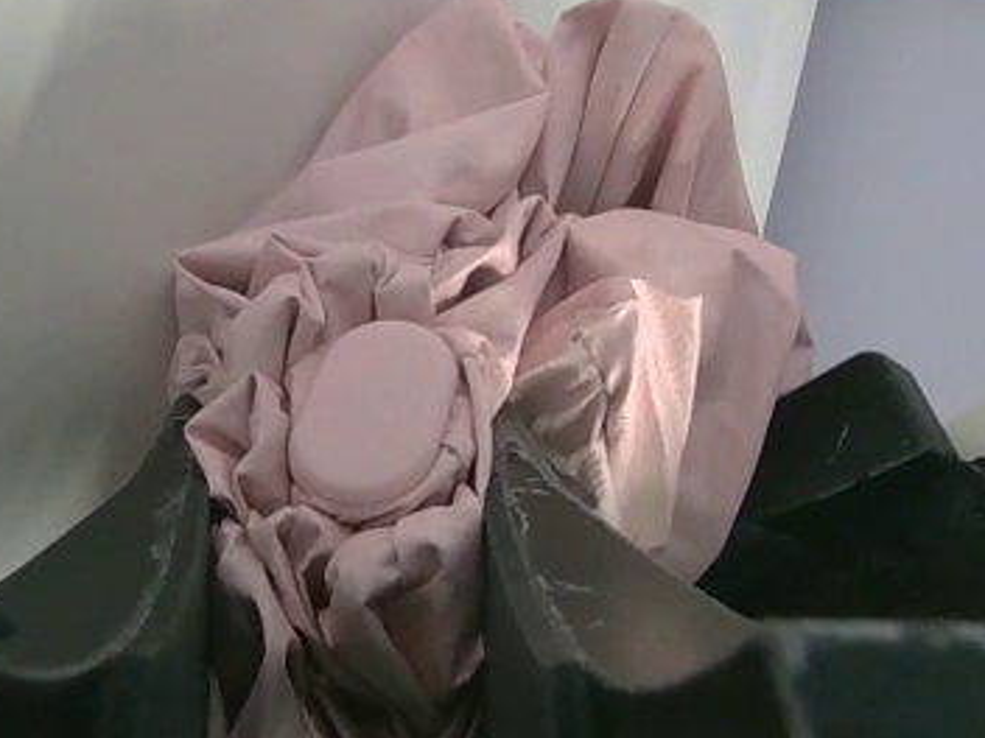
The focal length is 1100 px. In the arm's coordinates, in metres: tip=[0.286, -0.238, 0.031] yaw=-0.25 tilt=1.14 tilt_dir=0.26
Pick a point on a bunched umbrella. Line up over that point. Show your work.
Bunched umbrella: at (586, 183)
Where the gripper would land: (172, 368)
Error right in the image ≈ 0.056 m
Error up in the image ≈ 0.018 m
Image right, in the arm's axes = (cos(yaw), sin(yaw)) = (cos(-0.25), sin(-0.25)) = (0.969, -0.247)
Image up, in the arm's axes = (-sin(yaw), cos(yaw)) = (0.247, 0.969)
Move = error right × image right + error up × image up = 0.056 × (0.969, -0.247) + 0.018 × (0.247, 0.969) = (0.059, 0.004) m
Target = tip + move = (0.286, -0.238) + (0.059, 0.004) = (0.345, -0.234) m
Length of the move = √(0.059² + 0.004²) = 0.059 m
Lined up before moving (within 0.02 m)? 0.059 ≥ 0.02, so no
